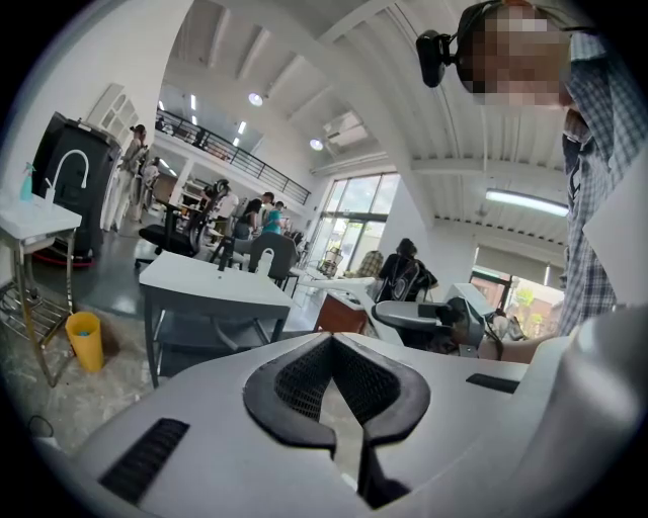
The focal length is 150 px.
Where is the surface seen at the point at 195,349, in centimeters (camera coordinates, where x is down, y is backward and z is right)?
(46.4, -57.4, -67.7)

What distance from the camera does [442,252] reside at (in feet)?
9.740

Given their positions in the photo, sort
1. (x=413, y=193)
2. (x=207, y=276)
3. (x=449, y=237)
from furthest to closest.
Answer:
(x=449, y=237), (x=413, y=193), (x=207, y=276)

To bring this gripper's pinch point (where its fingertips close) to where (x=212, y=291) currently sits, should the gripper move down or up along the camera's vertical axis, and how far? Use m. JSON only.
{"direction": "down", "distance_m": 0.083}

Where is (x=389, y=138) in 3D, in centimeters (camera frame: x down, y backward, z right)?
(-148.2, -151.1, 74.4)

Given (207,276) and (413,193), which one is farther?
(413,193)

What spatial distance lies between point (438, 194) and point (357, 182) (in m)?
3.958

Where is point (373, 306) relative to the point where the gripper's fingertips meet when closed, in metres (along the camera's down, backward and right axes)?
(0.013, -0.098, 0.056)

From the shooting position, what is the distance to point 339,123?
4031mm

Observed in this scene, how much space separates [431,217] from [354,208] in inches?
115.92

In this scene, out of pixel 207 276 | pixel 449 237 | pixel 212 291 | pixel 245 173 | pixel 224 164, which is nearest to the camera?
pixel 212 291

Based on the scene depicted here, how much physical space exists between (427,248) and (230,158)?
282.72 inches

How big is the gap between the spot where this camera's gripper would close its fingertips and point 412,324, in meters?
0.114

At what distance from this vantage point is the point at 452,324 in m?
0.165

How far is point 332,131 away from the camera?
166.49 inches

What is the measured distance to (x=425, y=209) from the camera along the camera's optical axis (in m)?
2.704

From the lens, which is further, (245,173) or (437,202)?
(245,173)

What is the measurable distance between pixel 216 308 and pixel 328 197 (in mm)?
6720

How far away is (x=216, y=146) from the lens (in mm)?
4142

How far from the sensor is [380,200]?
4.849 m

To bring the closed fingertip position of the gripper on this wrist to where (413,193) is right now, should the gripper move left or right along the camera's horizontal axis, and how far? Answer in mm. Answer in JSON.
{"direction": "right", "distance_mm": 1472}

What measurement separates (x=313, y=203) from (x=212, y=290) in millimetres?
6707

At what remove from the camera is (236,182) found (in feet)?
16.347

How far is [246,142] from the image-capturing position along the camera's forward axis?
4911 millimetres

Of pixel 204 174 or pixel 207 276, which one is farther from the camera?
pixel 204 174

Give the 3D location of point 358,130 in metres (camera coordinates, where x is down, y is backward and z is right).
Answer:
(-4.221, -4.076, 1.000)

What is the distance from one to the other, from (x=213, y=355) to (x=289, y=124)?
7.882 metres
